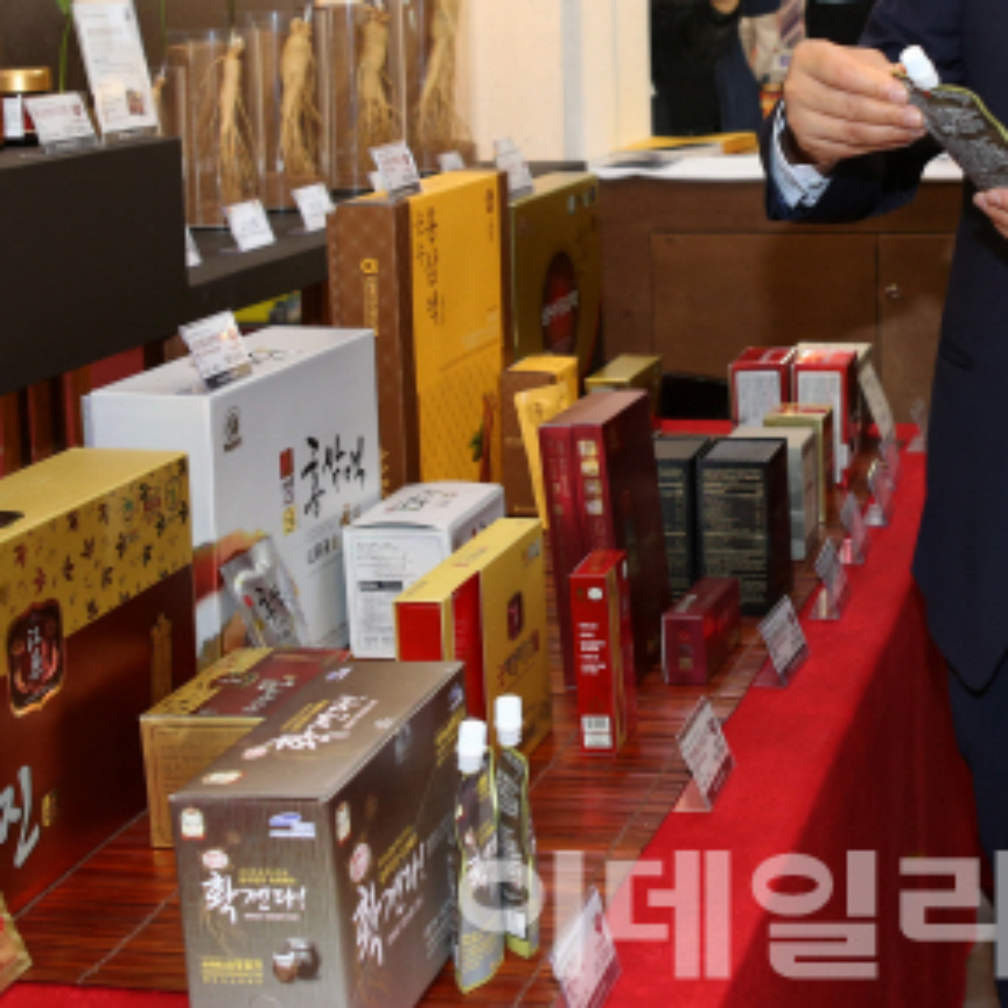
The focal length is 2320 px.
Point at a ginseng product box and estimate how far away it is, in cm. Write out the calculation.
Location: (264, 477)
Edges: (253, 334), (274, 645)
Apparent span = √((274 - 253)² + (645 - 334)²) = 312 px
Real span ≈ 25.8 cm
Distance = focal length · real span / apparent span = 2320 · 25.8 / 312 = 191.8 cm
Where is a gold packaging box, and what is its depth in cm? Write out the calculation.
Location: (428, 320)
Edges: (421, 183), (442, 477)
Apparent span = √((442 - 421)² + (477 - 183)²) = 295 px
Real span ≈ 29.7 cm
Distance = focal length · real span / apparent span = 2320 · 29.7 / 295 = 233.6 cm
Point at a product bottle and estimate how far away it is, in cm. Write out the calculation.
Location: (474, 866)
Edges: (474, 719), (474, 992)
Apparent span = 992 - 719 = 273 px
Real span ≈ 17.4 cm
Distance = focal length · real span / apparent span = 2320 · 17.4 / 273 = 147.9 cm
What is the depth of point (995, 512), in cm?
170.4
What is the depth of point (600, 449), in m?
1.915
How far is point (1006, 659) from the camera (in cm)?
171.2
